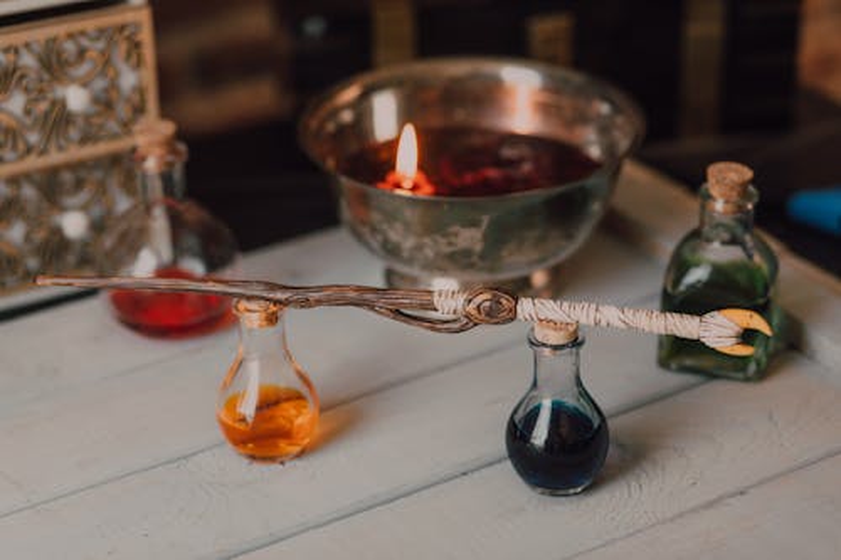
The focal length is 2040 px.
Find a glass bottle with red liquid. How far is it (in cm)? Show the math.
Pixel: (167, 244)
Edge pixels: (155, 120), (177, 337)
Size in pixels = √((177 − 155)² + (337 − 120)²) = 218 px
Actual size ≈ 12.6 cm
Distance from the camera = focal length × actual size ÷ size in pixels = 2040 × 12.6 ÷ 218 = 117.9 cm
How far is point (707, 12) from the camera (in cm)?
150.8
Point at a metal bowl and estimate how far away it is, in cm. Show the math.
Pixel: (471, 221)
Edge pixels: (327, 170), (640, 140)
Size in pixels = √((640 − 327)² + (170 − 140)²) = 314 px
Actual size ≈ 18.4 cm
Distance from the camera = focal length × actual size ÷ size in pixels = 2040 × 18.4 ÷ 314 = 119.5 cm
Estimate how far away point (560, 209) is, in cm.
111.4
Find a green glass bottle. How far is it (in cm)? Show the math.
Pixel: (720, 276)
Edge pixels: (712, 374), (730, 162)
Size in pixels = √((730 − 712)² + (374 − 162)²) = 213 px
Actual size ≈ 11.3 cm
Distance from the camera = focal length × actual size ÷ size in pixels = 2040 × 11.3 ÷ 213 = 108.2 cm
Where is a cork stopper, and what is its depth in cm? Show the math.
Pixel: (157, 145)
Edge pixels: (143, 120), (170, 167)
Size in pixels = √((170 − 143)² + (167 − 120)²) = 54 px
Actual size ≈ 3.0 cm
Distance from the camera = focal length × actual size ÷ size in pixels = 2040 × 3.0 ÷ 54 = 113.3 cm
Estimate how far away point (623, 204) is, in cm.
125.9
